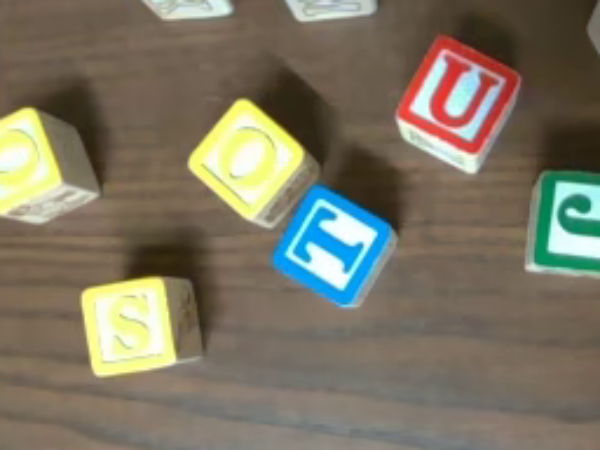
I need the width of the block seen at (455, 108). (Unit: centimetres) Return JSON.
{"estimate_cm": 3.1}
